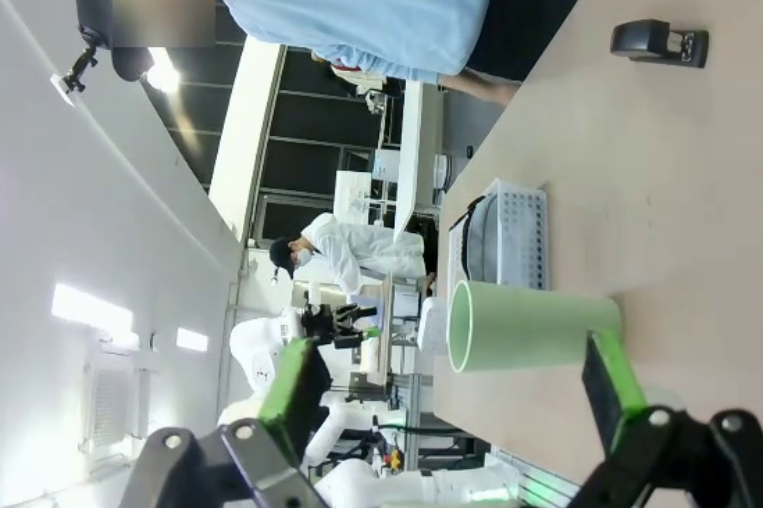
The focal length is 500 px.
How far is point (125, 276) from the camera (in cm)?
284.2
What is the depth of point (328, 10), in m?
0.78
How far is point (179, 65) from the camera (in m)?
5.22
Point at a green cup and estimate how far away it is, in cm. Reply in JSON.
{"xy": [501, 326], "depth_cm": 42.4}
